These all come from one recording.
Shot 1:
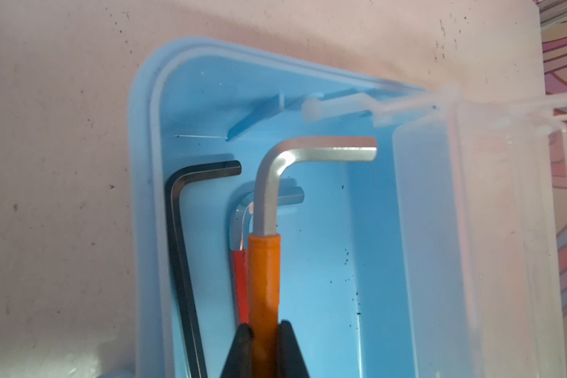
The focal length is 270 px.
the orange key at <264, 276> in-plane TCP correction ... right by 0.1 inches, up by 0.9 inches
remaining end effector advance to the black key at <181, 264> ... 1.8 inches
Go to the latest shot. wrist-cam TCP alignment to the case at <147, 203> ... left by 1.1 inches, up by 2.1 inches
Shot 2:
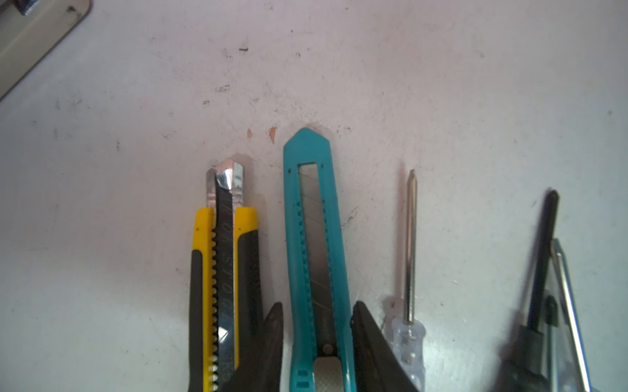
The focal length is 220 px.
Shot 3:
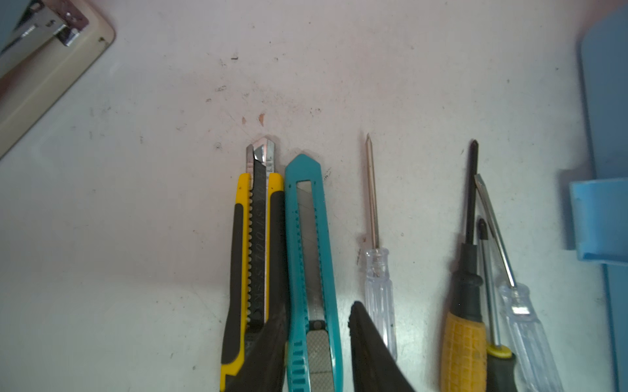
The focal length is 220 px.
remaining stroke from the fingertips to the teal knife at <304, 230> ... 2.3 inches
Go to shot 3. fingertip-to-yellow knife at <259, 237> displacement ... left by 1.4 inches, up by 0.0 inches, forward by 2.0 inches
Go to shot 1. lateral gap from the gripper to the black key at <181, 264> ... left by 1.5 inches
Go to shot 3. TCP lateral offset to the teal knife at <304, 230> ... left by 0.2 inches
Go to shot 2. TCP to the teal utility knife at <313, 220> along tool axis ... 1.4 inches
